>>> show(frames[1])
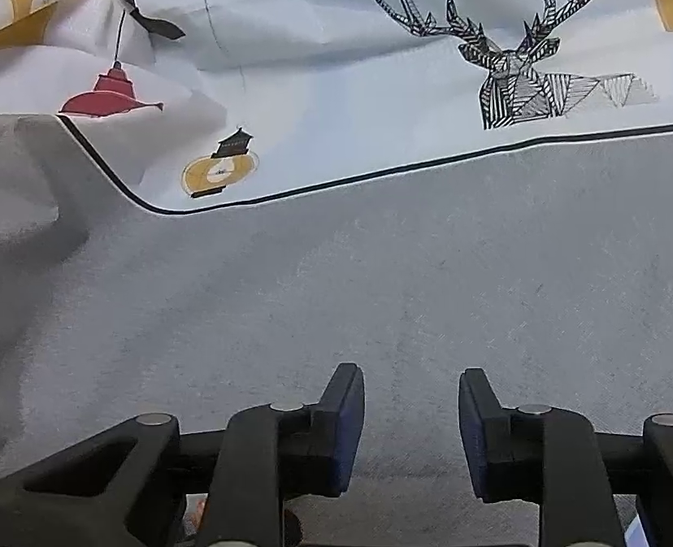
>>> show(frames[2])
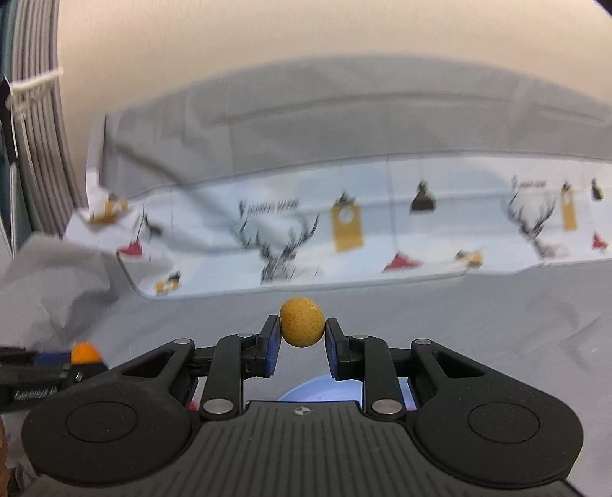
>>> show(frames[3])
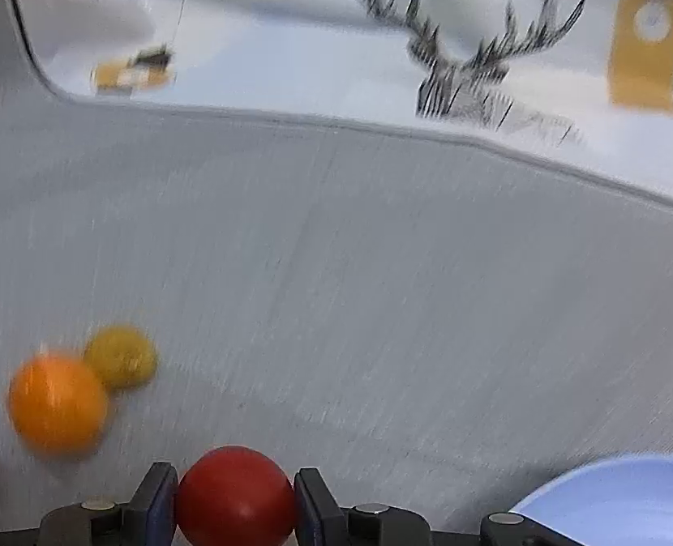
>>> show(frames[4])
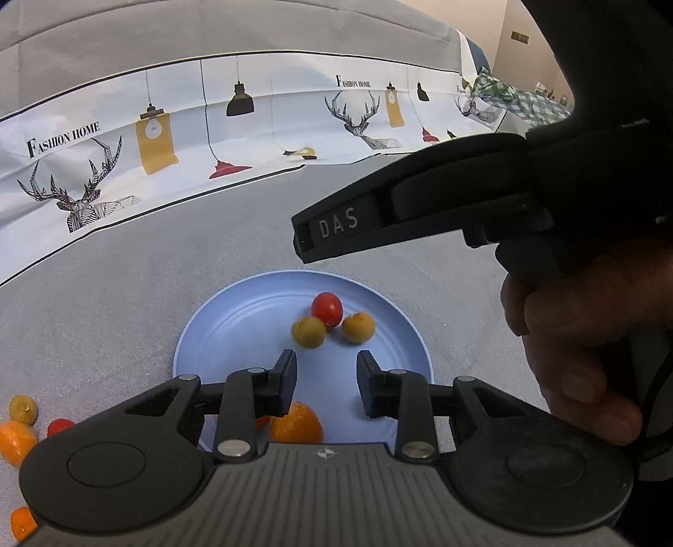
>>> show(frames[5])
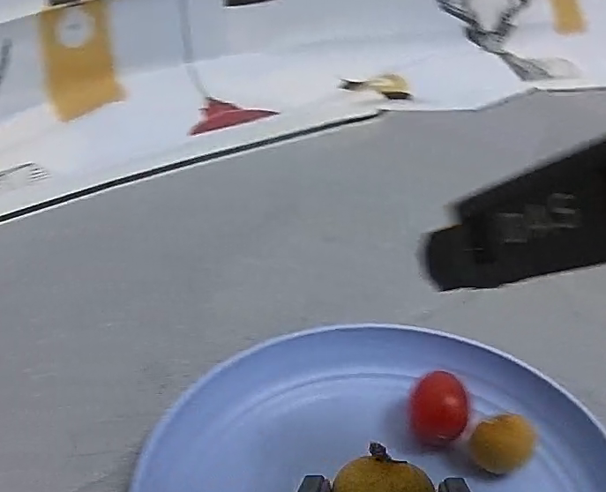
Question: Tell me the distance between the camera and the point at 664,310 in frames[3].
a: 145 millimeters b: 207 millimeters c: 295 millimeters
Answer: c

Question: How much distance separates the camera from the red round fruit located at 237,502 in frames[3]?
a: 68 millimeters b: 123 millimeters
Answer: b

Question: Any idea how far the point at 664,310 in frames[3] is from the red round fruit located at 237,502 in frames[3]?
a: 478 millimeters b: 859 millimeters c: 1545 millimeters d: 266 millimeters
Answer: d

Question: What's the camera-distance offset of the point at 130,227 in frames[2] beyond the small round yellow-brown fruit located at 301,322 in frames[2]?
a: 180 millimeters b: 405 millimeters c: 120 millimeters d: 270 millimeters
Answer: b

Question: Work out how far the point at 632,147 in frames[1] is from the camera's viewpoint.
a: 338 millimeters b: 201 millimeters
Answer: a

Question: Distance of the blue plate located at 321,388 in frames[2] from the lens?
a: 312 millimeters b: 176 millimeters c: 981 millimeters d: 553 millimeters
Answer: a

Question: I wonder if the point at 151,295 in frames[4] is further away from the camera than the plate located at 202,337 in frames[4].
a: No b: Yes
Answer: b

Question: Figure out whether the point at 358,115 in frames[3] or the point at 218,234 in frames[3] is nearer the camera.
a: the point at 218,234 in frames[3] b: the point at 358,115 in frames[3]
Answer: a

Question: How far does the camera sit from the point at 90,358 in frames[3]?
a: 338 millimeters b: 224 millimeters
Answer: b

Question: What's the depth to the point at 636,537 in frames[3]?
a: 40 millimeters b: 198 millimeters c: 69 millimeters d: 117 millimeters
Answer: b

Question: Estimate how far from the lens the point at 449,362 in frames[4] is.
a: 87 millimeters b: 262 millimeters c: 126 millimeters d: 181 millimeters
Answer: b

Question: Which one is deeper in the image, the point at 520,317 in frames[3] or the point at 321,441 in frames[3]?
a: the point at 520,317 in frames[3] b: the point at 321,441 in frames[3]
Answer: a

